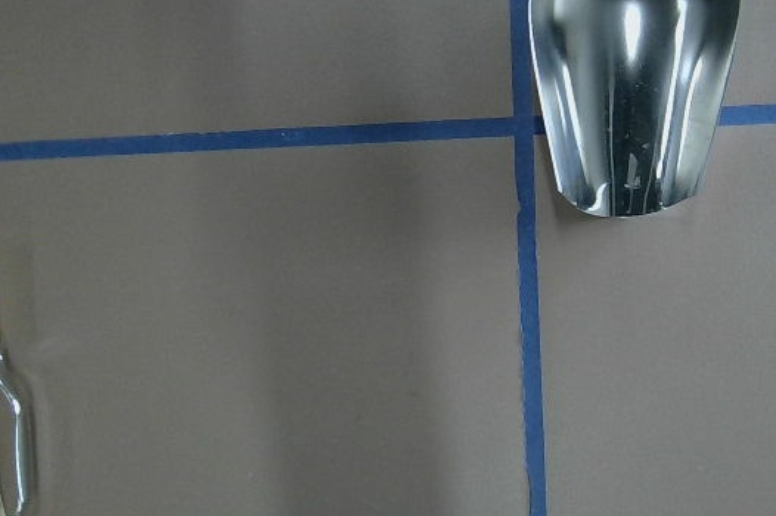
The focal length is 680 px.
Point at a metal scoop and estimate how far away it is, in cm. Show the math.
Pixel: (635, 52)
Endpoints: (530, 40), (732, 59)
Span in the image = √((732 - 530)² + (59 - 40)²) = 203 px
Actual span ≈ 9.5 cm
Depth = focal length · actual span / span in the image = 680 · 9.5 / 203 = 31.8 cm
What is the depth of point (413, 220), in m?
0.360
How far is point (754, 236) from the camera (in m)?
0.351
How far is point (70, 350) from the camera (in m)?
0.370
